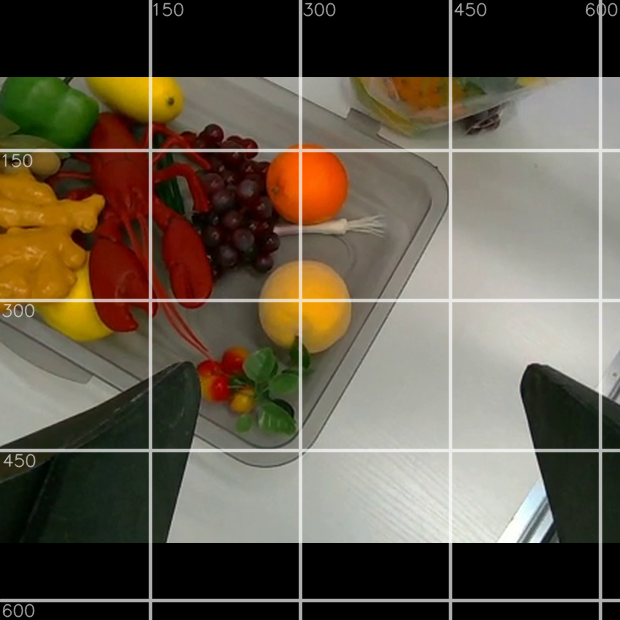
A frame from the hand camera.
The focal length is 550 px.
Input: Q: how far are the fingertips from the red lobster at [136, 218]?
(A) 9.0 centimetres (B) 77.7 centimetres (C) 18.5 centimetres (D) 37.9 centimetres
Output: D
